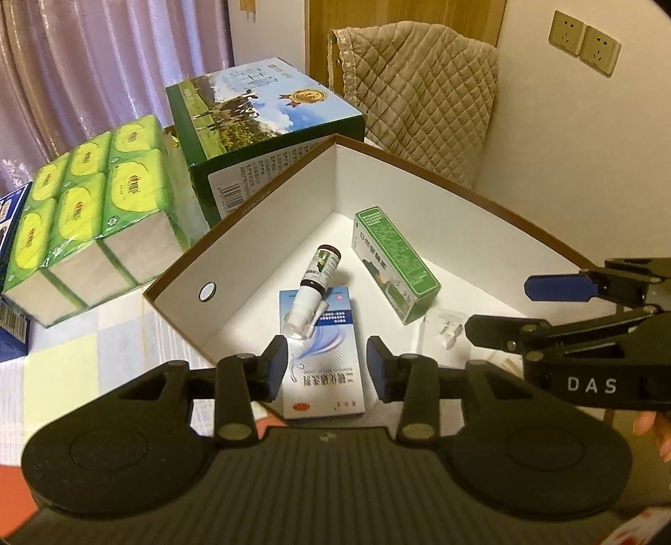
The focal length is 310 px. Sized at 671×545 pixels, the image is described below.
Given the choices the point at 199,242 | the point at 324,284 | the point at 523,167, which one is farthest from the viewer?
the point at 523,167

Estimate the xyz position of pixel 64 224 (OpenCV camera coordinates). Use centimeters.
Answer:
(-30.4, -4.9, 26.3)

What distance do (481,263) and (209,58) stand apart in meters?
1.286

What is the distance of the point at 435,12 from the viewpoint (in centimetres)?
44.0

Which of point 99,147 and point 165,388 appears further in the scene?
point 99,147

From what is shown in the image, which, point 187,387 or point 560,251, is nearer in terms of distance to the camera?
point 187,387

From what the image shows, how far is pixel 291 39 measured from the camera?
48.1cm

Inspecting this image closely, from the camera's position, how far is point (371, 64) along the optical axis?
444 millimetres

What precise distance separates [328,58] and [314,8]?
100 millimetres

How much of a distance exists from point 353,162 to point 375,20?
13.71 inches

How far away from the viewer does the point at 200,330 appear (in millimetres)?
273

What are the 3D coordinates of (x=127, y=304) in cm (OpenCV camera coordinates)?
(-23.9, 4.5, 31.5)

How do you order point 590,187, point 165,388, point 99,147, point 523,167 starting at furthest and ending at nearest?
point 523,167 → point 590,187 → point 99,147 → point 165,388

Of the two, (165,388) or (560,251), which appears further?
(560,251)

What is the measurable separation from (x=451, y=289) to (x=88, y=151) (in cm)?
54.3

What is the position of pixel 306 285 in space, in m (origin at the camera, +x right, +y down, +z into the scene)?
(-0.018, 0.015, 0.266)

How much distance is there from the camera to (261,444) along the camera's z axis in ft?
0.184

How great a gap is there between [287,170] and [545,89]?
0.664 meters

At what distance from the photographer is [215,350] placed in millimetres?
287

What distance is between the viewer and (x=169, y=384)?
0.076 meters

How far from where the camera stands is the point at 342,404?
0.226 metres

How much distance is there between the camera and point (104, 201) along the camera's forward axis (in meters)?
0.282

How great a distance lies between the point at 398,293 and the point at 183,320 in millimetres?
198
